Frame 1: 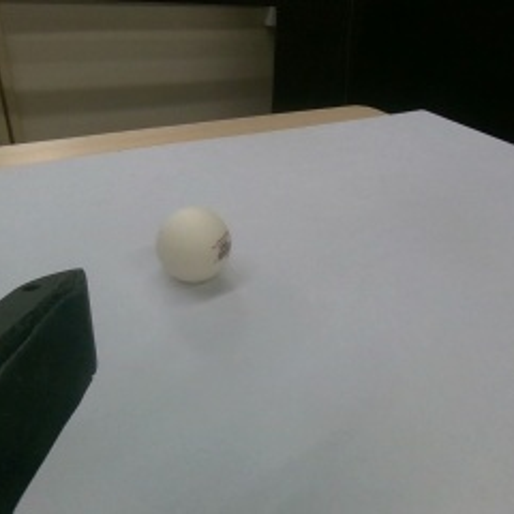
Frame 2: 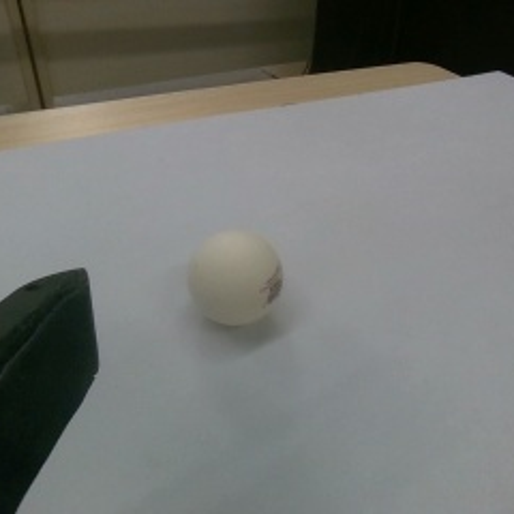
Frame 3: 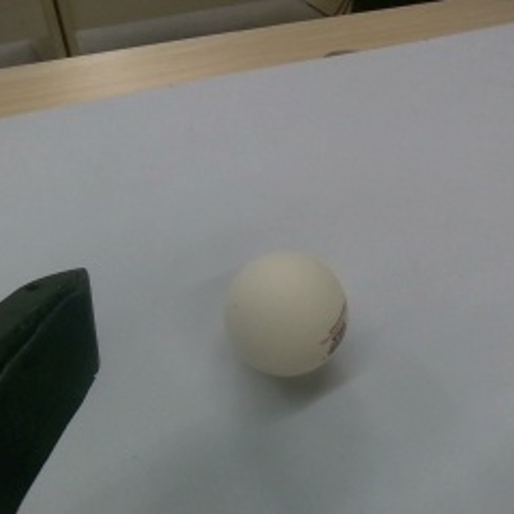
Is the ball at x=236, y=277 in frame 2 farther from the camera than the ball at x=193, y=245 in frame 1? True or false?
false
